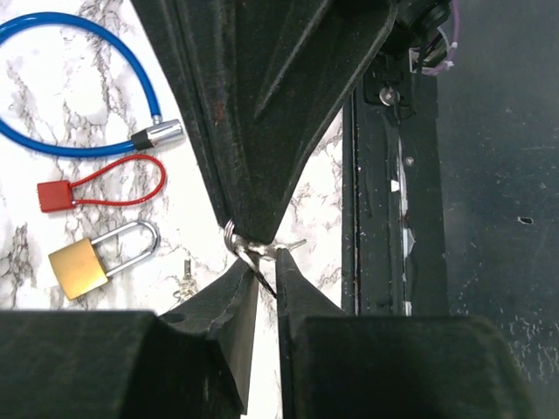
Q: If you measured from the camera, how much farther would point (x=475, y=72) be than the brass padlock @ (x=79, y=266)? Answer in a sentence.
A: Point (x=475, y=72) is farther from the camera than the brass padlock @ (x=79, y=266) by 14.9 cm.
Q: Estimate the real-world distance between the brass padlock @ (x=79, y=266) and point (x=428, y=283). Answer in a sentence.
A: distance from the brass padlock @ (x=79, y=266) to point (x=428, y=283) is roughly 42.8 cm
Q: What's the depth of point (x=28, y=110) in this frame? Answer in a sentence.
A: The depth at point (x=28, y=110) is 40.6 cm.
